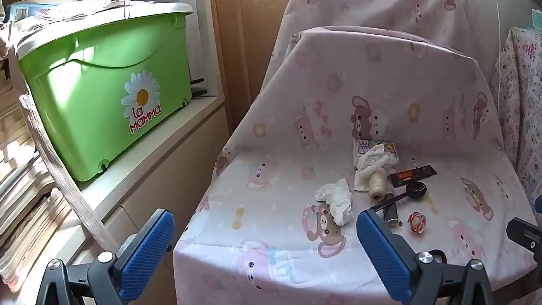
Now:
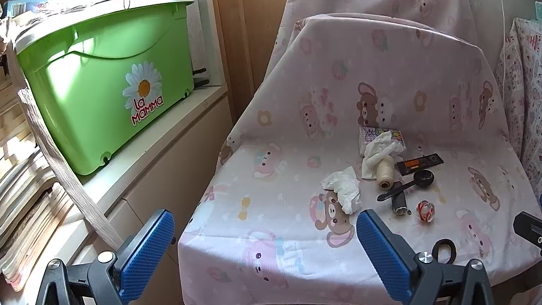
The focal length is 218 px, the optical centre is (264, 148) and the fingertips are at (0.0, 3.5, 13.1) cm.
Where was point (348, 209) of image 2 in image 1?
[339, 221]
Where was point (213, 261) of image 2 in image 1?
[207, 268]
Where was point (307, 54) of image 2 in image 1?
[302, 67]
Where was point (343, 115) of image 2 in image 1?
[338, 127]
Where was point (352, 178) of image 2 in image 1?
[344, 190]
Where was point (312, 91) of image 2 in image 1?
[307, 103]
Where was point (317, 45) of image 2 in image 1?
[312, 58]
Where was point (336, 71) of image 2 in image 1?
[330, 84]
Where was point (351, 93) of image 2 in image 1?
[346, 106]
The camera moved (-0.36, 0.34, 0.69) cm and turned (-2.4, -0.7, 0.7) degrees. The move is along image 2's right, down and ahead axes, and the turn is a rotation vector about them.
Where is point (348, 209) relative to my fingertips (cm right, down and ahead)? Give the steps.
Same point in image 1: (339, 221)
Lens distortion: small
With the camera's turn undone = (339, 221) rotated by (2.4, 0.7, -0.7) degrees = (342, 210)
Parallax in x = 342 - 348 = -6 px, too small to triangulate
Depth ≈ 22.2 cm
Right of the camera ≈ 9.4 cm
Down from the camera ≈ 6.8 cm
From the fingertips = (right, down, depth) - fingertips = (9.4, 6.8, 22.2) - (0.0, 3.5, 13.1) = (9.4, 3.3, 9.1) cm
Would closing now pinch that exact spot? no
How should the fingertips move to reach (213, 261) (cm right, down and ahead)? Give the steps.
Same point in image 1: (207, 268)
Lens distortion: too large to triangulate
Depth ≈ 20.7 cm
Right of the camera ≈ -5.5 cm
Down from the camera ≈ 12.2 cm
From the fingertips = (right, down, depth) - fingertips = (-5.5, 12.2, 20.7) - (0.0, 3.5, 13.1) = (-5.5, 8.7, 7.6) cm
Would closing now pinch that exact spot? no
